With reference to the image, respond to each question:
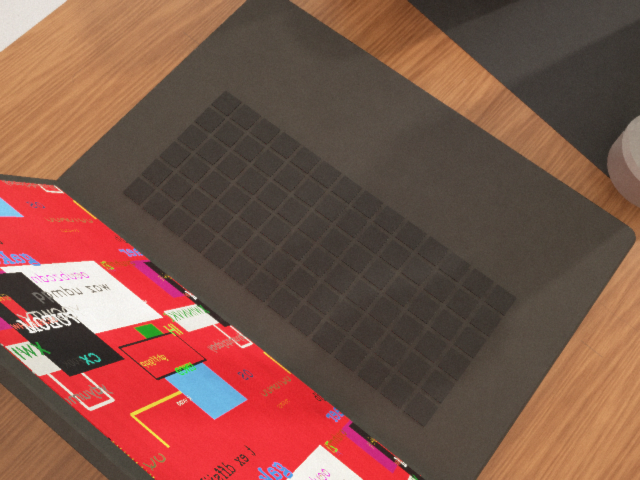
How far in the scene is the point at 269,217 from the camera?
1.755ft

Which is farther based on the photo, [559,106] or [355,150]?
[559,106]

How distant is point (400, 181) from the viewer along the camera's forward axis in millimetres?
550

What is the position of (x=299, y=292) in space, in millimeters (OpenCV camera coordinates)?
(-14, 36, 513)

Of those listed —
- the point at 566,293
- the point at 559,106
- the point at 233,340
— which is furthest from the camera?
the point at 559,106

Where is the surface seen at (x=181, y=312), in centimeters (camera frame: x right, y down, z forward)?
(-8.4, 4.4, 46.1)

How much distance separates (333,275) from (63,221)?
0.590 ft

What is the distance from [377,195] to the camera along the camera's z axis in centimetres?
54.5

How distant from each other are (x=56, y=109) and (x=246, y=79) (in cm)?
14.6

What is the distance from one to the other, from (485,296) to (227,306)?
0.176m

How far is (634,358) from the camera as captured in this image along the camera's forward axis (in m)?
0.519

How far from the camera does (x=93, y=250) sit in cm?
46.3

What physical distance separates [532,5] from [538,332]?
0.287m

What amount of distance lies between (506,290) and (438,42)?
219mm

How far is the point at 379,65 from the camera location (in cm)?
58.9

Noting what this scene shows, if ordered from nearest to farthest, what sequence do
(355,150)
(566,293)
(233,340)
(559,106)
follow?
(233,340) < (566,293) < (355,150) < (559,106)

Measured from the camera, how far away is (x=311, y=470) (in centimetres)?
37.9

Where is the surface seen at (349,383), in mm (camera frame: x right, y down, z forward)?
(19, 93, 492)

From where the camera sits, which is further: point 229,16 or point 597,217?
point 229,16

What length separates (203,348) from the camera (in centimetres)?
43.3

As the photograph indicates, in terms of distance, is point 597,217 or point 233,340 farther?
point 597,217

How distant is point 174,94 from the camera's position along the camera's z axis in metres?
0.571

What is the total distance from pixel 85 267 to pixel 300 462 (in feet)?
0.543
